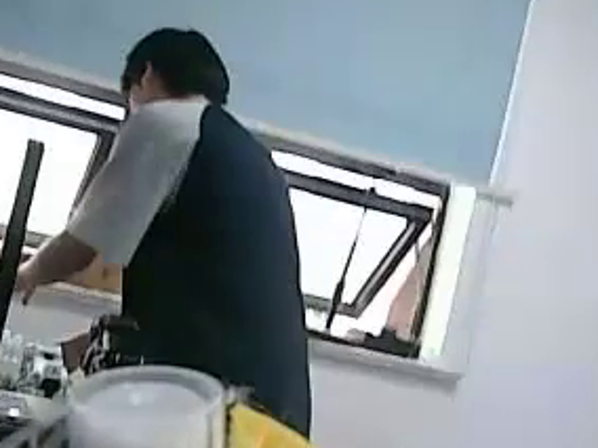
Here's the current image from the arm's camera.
depth to point <327, 62>: 2.49 meters
Euclidean distance point <565, 11> to point <460, 345>: 0.98 meters
camera-to-point <350, 253> distance: 2.59 meters
